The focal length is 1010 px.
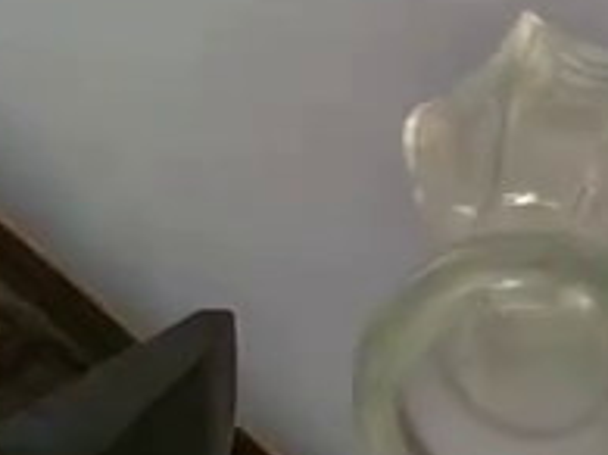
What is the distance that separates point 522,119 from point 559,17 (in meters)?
0.024

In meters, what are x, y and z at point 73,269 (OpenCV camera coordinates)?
(-0.057, 0.010, 0.262)

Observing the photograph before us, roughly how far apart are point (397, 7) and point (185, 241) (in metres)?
0.078

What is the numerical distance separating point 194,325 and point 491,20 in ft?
0.451

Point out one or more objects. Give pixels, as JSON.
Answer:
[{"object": "clear glass vase", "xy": [534, 353]}]

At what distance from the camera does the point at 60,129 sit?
25.1 cm

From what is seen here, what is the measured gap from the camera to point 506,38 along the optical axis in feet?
0.714

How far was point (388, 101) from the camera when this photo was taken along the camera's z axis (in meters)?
0.229

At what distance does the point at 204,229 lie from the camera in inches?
9.82

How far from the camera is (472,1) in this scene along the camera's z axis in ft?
0.713

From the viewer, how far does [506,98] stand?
222mm

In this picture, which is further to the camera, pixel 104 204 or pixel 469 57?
pixel 104 204

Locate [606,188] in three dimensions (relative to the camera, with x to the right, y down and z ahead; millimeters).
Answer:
(68, -9, 222)

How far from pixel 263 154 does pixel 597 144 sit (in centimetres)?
7.7

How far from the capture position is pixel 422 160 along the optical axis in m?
0.230

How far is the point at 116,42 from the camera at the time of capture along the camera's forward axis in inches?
9.48
